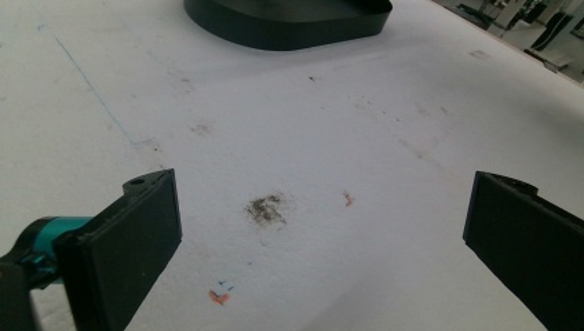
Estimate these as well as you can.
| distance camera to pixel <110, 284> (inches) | 2.3 |
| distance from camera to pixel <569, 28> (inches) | 114.0 |
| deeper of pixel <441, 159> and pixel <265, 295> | pixel <441, 159> |
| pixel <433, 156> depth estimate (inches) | 10.0 |
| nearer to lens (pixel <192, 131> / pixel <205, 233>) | pixel <205, 233> |
